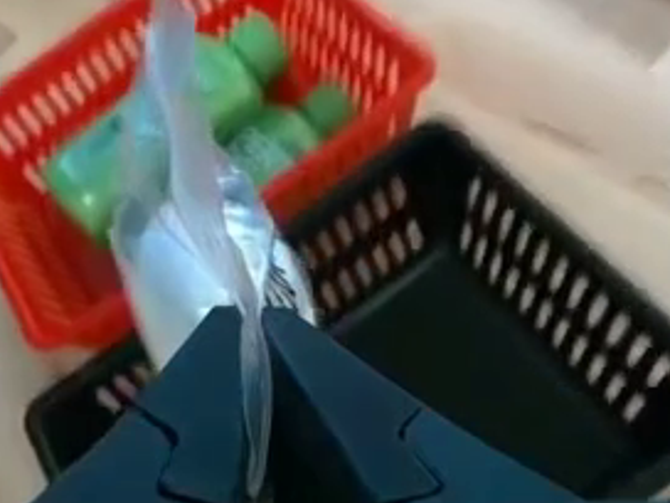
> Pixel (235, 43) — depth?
28.0 cm
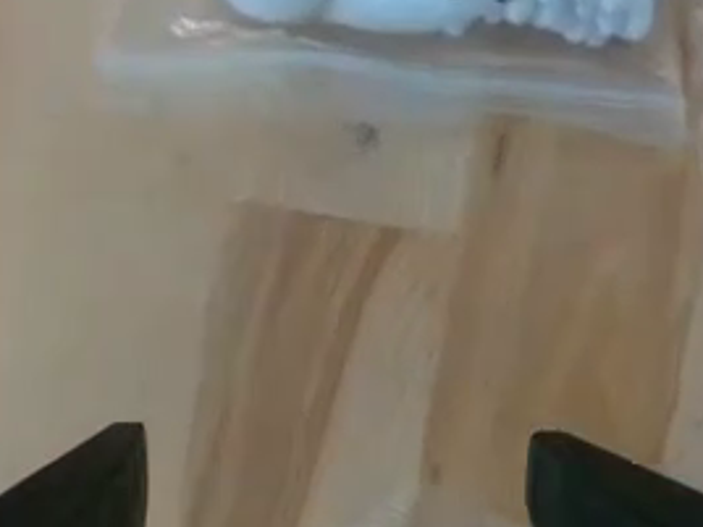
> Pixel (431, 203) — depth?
15.8 cm
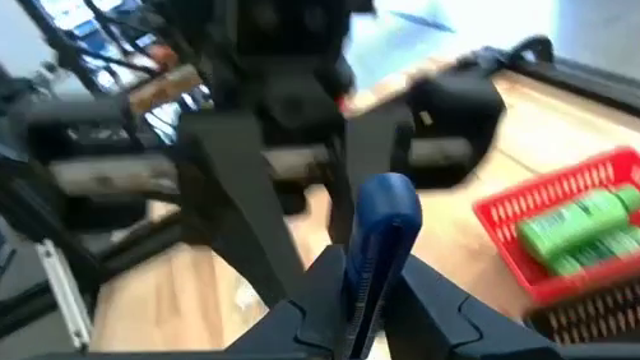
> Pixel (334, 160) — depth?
17.1 cm
